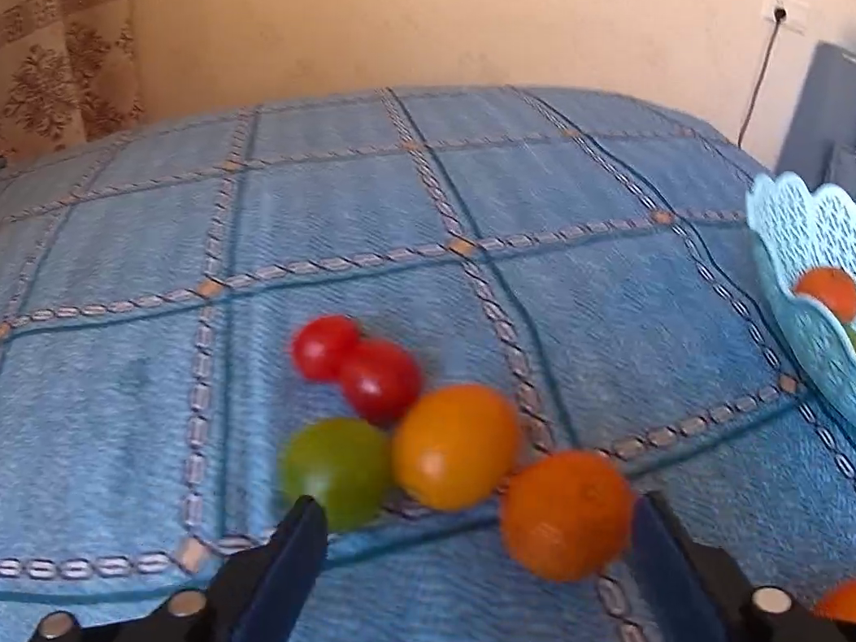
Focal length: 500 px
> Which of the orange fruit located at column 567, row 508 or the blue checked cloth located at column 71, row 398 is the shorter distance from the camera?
The orange fruit.
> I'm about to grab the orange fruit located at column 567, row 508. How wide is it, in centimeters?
4.0 cm.
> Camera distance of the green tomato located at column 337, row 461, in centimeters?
13.5 cm.
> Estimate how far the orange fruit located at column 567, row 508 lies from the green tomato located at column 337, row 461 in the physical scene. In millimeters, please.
65 mm.
